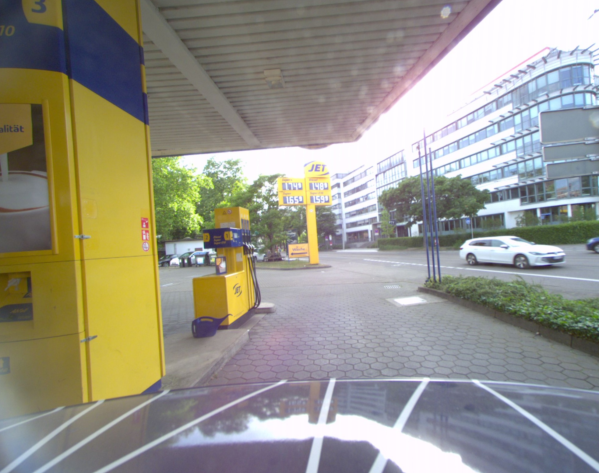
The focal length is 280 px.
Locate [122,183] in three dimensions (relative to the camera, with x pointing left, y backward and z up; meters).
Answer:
(1.55, -2.69, 0.47)

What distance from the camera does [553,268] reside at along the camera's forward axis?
11358 millimetres

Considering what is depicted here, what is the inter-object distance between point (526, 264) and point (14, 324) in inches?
600

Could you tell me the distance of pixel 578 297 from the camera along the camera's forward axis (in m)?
6.39

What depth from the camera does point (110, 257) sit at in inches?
98.2

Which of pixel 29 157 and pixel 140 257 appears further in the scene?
pixel 140 257

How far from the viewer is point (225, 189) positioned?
5925 cm

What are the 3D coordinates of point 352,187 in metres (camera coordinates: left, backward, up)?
(-15.35, -77.45, 13.84)

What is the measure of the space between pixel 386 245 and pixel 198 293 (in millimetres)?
47165

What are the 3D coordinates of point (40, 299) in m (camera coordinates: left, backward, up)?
(1.65, -2.02, -0.41)

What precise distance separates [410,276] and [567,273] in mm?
6180

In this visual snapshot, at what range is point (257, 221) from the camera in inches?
1049

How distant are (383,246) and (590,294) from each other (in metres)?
35.5

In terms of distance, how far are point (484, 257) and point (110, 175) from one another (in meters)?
15.3

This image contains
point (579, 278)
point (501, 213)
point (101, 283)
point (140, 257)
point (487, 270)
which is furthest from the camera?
point (501, 213)

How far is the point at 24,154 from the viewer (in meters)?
2.03

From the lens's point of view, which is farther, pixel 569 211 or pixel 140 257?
pixel 569 211

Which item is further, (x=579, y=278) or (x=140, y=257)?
(x=579, y=278)

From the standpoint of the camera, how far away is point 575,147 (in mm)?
5576

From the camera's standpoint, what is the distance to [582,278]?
864 cm

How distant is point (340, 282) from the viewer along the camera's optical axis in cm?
1256

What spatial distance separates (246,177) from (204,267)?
3795cm

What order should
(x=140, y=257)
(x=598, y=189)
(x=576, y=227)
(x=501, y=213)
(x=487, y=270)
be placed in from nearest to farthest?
(x=140, y=257) → (x=487, y=270) → (x=576, y=227) → (x=598, y=189) → (x=501, y=213)
